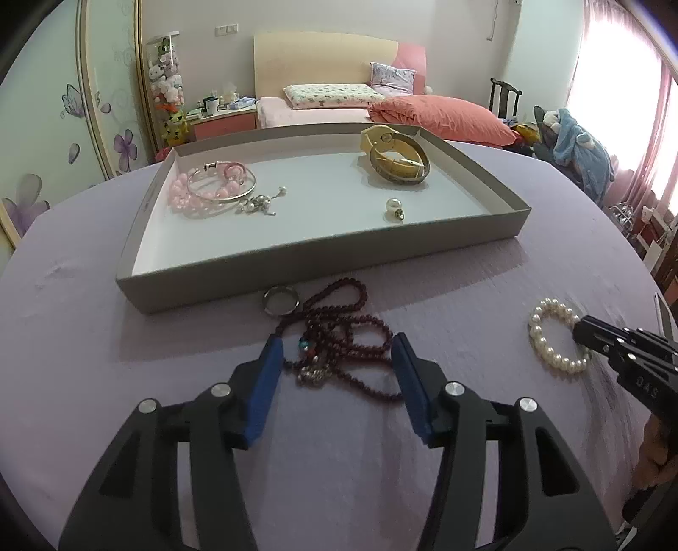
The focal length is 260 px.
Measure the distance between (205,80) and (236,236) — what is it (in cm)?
208.0

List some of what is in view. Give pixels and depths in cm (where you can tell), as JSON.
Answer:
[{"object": "plain silver ring", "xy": [279, 300]}, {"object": "tangled dark red bead necklace", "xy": [343, 335]}, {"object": "loose pearl earring", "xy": [394, 207], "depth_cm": 20.9}, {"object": "dark bangle", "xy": [398, 162]}, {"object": "silver bangle", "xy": [214, 191]}, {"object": "purple-clothed desk", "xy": [551, 237], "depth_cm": 22.8}]

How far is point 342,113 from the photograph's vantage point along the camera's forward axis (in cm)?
137.1

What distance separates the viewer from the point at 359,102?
1.471 m

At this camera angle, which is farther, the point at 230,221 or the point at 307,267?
the point at 230,221

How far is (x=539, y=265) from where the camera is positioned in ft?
0.632

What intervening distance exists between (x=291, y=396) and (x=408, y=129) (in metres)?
0.348

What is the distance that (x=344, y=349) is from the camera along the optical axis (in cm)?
13.2

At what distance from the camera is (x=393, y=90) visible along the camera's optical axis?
5.444 ft

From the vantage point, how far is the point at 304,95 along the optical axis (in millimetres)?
1384

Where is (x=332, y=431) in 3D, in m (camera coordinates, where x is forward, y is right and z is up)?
(0.106, -0.002, -0.072)

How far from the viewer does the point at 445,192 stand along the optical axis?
0.250 meters

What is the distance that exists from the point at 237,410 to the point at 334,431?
0.180 ft

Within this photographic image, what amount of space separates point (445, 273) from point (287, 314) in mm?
112

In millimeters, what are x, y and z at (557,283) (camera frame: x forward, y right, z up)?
(180, 206, -6)

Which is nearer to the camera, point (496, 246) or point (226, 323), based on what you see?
point (226, 323)

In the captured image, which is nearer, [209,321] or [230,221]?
[209,321]

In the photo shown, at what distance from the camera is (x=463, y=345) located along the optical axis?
13.9 centimetres
